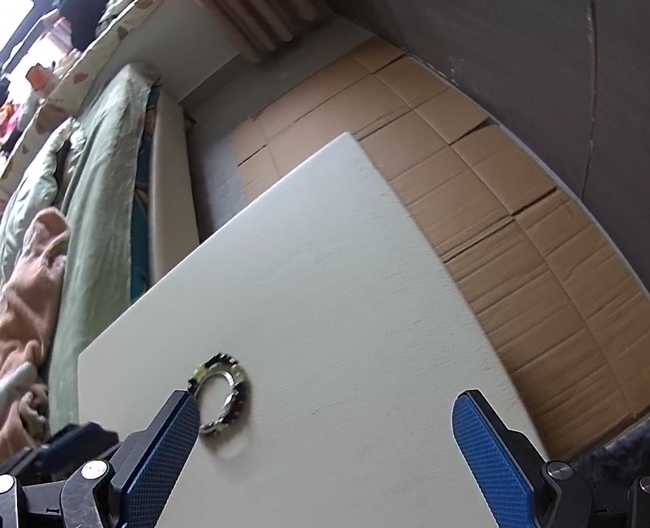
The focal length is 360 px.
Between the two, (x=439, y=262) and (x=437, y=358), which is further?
(x=439, y=262)

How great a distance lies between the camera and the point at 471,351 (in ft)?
0.571

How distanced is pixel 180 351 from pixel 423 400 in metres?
0.214

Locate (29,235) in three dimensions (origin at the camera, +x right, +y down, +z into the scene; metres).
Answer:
(-0.645, -0.082, 0.596)

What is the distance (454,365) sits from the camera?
0.579ft

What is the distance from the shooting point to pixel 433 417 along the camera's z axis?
170mm

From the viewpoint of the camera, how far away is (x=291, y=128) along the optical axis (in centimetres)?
112.4

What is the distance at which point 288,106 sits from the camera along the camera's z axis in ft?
3.904

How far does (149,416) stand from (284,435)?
15.4cm

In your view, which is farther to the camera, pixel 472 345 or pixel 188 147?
pixel 188 147

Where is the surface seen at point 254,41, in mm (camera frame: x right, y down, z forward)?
(-297, -963, 1322)

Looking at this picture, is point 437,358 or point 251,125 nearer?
point 437,358

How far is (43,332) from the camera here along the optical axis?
17.99 inches

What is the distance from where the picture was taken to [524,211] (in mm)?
629

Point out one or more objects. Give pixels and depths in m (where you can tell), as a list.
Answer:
- table [346, 305]: 0.228 m
- bracelet [220, 393]

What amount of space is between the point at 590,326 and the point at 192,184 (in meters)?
1.301

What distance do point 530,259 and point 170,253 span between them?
74.5cm

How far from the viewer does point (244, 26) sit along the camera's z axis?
1.245 metres
